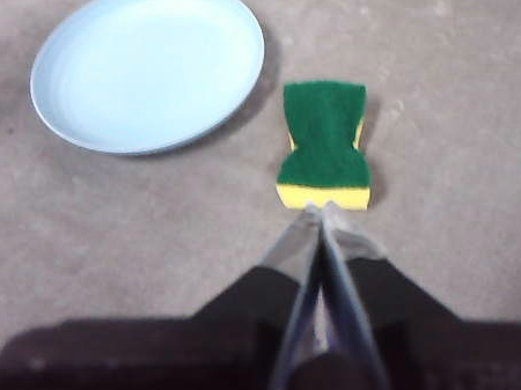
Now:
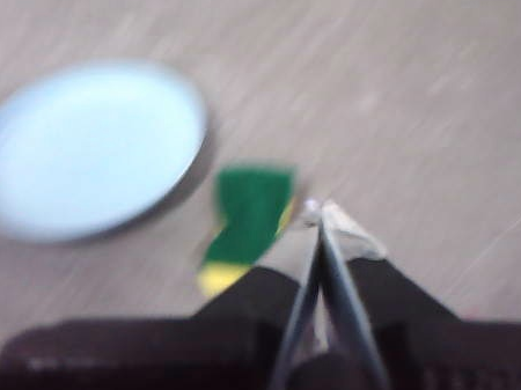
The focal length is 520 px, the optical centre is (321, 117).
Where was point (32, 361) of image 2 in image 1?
on the gripper
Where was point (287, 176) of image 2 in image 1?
[359, 90]
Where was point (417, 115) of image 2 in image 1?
[497, 18]
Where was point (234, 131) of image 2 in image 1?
[298, 42]
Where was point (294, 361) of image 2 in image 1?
on the gripper
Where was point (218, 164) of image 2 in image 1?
[284, 80]
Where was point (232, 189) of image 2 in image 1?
[300, 106]
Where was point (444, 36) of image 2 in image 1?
out of view
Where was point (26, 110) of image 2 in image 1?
[86, 26]
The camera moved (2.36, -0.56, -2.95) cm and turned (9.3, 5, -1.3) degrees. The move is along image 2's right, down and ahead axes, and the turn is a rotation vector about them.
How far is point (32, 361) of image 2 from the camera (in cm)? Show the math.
Same point in image 1: it moves with the camera, so can't triangulate
Depth ≈ 5.2 cm
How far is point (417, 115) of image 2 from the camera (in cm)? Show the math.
Same point in image 1: (497, 18)
Lens distortion: small
Without the rotation = (497, 18) rotated by (-9.3, -5, 1.3) degrees = (446, 108)
Shift in x = 446 - 417 = 29 px
Pixels from centre = 446 - 321 = 125 px
Depth = (focal length × move right - pixels from centre × move ahead) / shift = (520 × 2.36 - 125 × (-2.95)) / 29 = (1227.2 - (-368.75)) / 29 = 1595.95 / 29 = 55.0 cm
